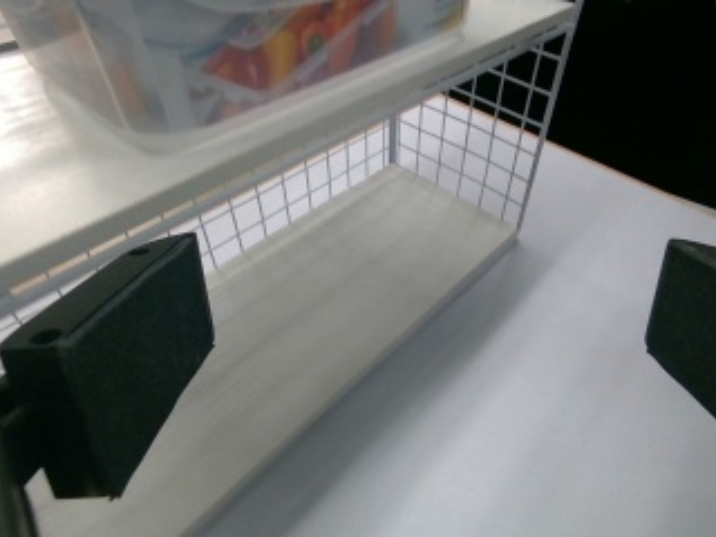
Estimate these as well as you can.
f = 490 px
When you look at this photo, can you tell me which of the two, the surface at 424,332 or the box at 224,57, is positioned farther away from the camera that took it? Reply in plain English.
It's the surface at 424,332.
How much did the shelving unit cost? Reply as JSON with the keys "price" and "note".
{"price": null, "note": "The price can't be told from the photo."}
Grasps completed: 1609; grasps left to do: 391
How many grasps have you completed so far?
I have completed 1609 grasps so far.
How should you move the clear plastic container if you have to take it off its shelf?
Grip it firmly and keep it level.
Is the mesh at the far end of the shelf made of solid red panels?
No, it is an open grid of thin, light grey wires.
